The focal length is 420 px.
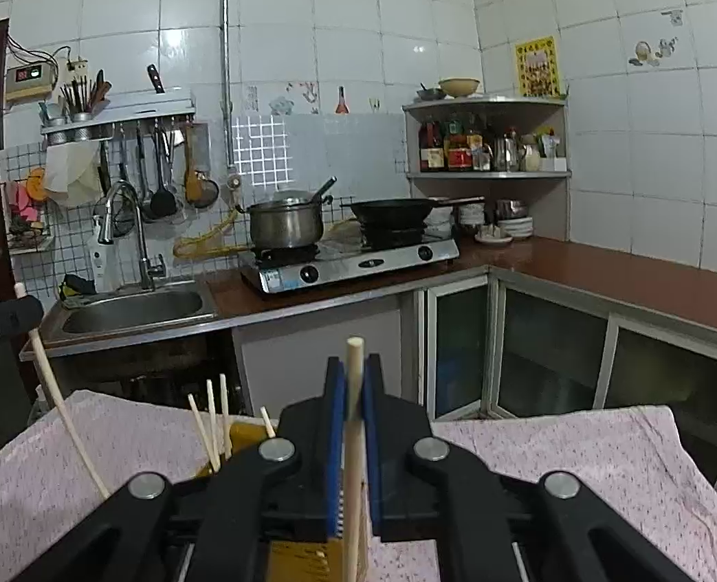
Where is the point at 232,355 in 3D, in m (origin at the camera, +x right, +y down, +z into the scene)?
(-0.360, 0.189, 1.167)

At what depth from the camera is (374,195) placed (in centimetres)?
187.8

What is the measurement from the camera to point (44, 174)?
1167 millimetres

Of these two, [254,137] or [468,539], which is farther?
[254,137]

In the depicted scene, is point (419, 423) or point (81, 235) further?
point (81, 235)

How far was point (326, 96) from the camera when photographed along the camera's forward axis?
1.657 metres

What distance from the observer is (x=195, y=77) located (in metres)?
1.397

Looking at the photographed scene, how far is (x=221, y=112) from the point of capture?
1476mm

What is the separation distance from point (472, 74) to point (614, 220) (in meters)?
1.071

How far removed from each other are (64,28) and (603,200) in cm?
230.8

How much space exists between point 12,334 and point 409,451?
0.208m

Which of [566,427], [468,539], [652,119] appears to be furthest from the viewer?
[652,119]

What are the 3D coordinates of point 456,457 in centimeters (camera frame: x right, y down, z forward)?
(2.0, 3.4, 7.9)

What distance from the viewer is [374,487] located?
7.8 cm

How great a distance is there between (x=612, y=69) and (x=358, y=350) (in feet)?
6.011

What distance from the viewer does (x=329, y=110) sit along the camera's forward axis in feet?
5.510

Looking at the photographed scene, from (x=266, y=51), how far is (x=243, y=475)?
69.67 inches

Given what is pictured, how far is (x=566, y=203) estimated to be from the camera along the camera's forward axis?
172.3cm

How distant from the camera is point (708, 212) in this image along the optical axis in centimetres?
112.4

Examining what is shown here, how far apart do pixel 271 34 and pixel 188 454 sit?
62.64 inches

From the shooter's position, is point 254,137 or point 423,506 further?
point 254,137

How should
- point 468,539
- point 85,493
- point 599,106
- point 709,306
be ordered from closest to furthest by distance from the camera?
point 468,539, point 85,493, point 709,306, point 599,106

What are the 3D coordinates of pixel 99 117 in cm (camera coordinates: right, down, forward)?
(-91.5, -59.5, 119.1)
